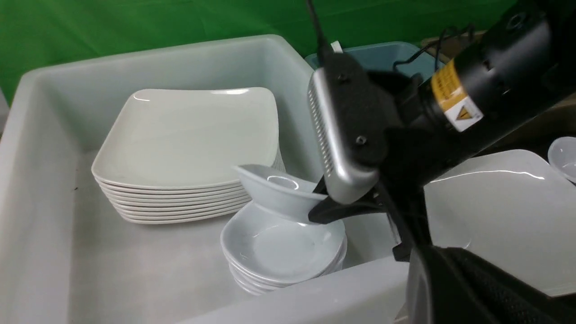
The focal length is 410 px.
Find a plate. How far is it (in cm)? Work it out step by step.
Pixel: (196, 132)
Edge pixels: (105, 140), (277, 137)
Apparent size = √((277 - 105)² + (140 - 137)²) = 172 px
Physical size ≈ 24.3 cm
Depth = focal length × physical size / apparent size = 410 × 24.3 / 172 = 57.9 cm
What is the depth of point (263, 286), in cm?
42.9
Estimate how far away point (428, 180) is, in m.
0.285
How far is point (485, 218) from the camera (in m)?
0.551
